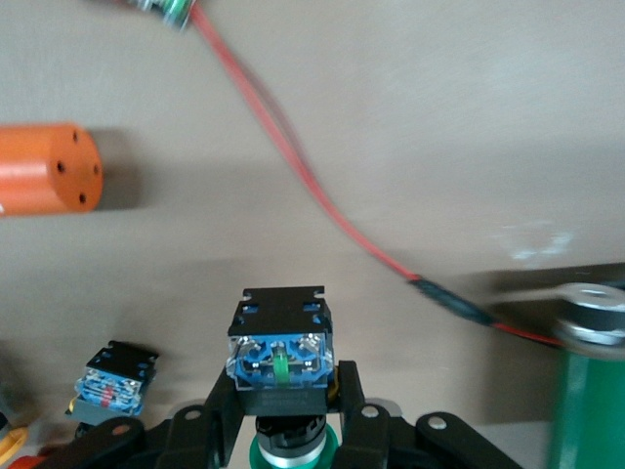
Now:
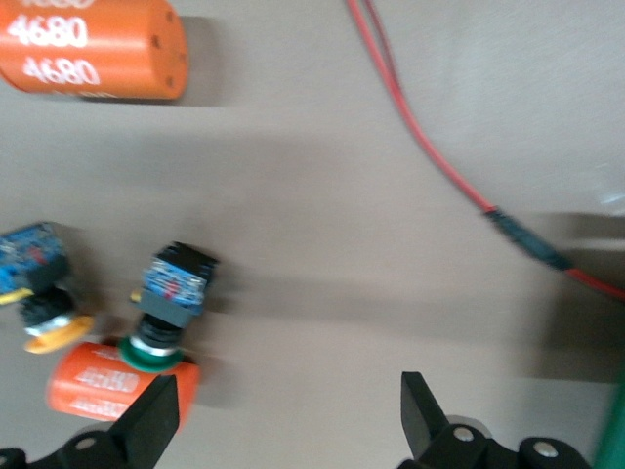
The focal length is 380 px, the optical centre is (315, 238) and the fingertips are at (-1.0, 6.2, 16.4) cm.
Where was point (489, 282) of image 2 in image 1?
[426, 344]
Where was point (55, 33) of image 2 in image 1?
out of view
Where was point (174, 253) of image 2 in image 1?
[108, 357]
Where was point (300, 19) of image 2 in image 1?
[208, 122]
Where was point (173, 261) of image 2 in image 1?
[106, 368]
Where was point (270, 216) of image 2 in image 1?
[205, 305]
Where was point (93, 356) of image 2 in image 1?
out of view
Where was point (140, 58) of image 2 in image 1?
[43, 184]
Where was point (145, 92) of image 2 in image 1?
[56, 211]
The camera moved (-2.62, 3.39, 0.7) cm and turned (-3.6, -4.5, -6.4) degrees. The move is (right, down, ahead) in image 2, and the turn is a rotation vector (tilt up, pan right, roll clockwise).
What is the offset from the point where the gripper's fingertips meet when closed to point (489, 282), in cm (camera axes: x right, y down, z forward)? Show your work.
Same point in image 1: (426, 344)
Lens distortion: small
With the camera's turn undone = (426, 344) rotated by (3.6, 4.5, 6.4) degrees = (446, 334)
Disparity in y = 334 - 282 = 52 px
Pixels from centre = 334 - 238 = 96 px
Depth = (focal length * move down - pixels from centre * move ahead) / disparity = (380 * 3.39 - 96 * 0.7) / 52 = (1288.2 - 67.2) / 52 = 1221 / 52 = 23.5 cm
Right of the camera = (x - centre x) * depth / focal length = (489 - 315) * 23.5 / 380 = 10.8 cm
Down from the camera = (y - centre y) * depth / focal length = (282 - 238) * 23.5 / 380 = 2.7 cm
From the fingertips = (right, down, depth) - fingertips = (10.8, 2.7, 23.5) - (-1.0, 6.2, 16.4) = (11.8, -3.5, 7.1) cm
Would closing now pinch that exact spot? no
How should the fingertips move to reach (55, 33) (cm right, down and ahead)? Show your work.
Same point in image 1: out of view, so can't triangulate
Estimated depth: about 17.2 cm
Right of the camera: about -11.9 cm
Down from the camera: about -9.4 cm
From the fingertips = (right, down, depth) - fingertips = (-11.9, -9.4, 17.2) - (-1.0, 6.2, 16.4) = (-10.9, -15.6, 0.8) cm
Would closing now pinch that exact spot? no
